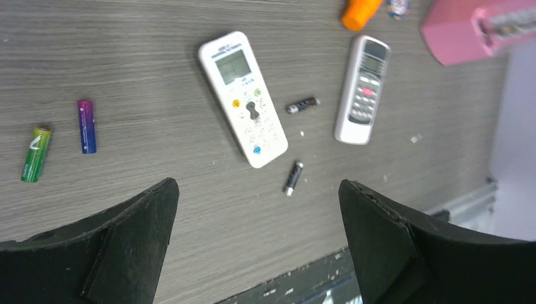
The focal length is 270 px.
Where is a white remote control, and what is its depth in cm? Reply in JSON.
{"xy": [225, 54], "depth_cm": 24.6}
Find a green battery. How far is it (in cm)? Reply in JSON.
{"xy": [42, 132], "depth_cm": 20.5}
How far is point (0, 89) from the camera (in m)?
0.196
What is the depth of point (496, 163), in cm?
62.2
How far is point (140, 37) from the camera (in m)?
0.231
